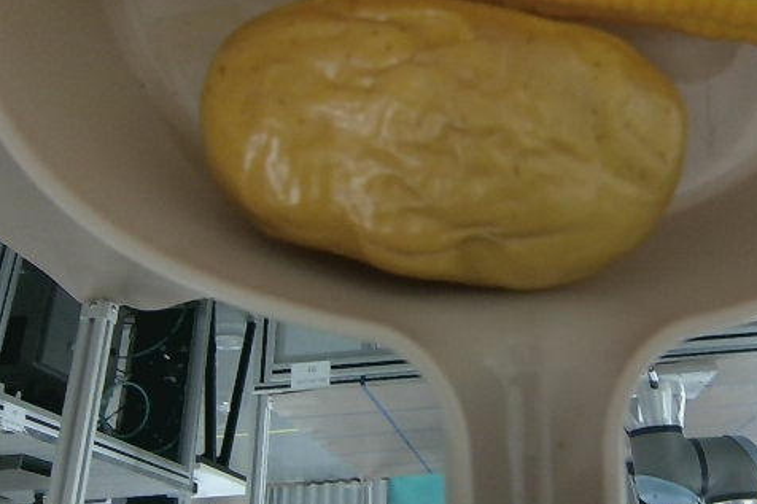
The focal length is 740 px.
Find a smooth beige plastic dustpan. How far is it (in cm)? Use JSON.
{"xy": [536, 425], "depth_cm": 9.9}
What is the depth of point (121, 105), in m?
0.145
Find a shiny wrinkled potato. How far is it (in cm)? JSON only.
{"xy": [438, 131], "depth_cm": 11.1}
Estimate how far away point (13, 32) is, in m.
0.126
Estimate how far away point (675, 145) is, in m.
0.121
